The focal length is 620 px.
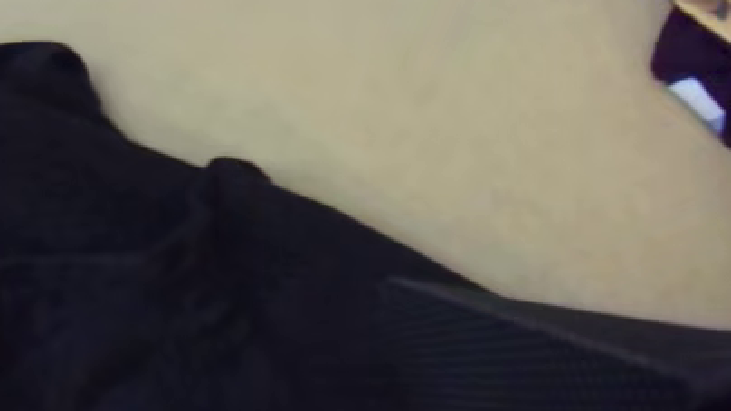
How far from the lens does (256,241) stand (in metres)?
0.25

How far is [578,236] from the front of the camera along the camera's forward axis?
0.29m

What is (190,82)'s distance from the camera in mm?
314

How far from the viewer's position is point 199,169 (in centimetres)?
27.1

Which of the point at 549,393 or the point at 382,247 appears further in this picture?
the point at 382,247

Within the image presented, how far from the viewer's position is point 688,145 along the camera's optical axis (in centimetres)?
32.2

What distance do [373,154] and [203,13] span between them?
0.435 ft

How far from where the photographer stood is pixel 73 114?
0.27 meters

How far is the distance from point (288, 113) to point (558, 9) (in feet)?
0.60

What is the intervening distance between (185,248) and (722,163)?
0.29 m

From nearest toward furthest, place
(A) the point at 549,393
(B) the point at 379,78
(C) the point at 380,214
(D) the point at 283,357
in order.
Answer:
(A) the point at 549,393 → (D) the point at 283,357 → (C) the point at 380,214 → (B) the point at 379,78

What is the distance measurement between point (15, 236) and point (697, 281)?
1.079 ft

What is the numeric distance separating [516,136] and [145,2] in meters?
0.23

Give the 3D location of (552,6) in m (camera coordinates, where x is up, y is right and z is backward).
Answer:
(0.117, 0.121, -0.360)

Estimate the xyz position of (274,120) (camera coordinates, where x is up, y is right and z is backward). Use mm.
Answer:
(43, -46, -308)

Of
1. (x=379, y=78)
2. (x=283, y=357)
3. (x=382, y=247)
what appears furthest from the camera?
(x=379, y=78)

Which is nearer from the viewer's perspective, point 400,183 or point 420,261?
point 420,261

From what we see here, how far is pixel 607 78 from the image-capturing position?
337 mm

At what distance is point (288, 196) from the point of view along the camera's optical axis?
0.26 m

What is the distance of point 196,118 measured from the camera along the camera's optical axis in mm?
305

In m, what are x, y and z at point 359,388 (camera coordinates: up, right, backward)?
(-0.070, 0.000, -0.234)

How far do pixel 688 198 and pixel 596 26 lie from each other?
11.9 cm

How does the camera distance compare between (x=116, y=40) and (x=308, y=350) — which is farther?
(x=116, y=40)
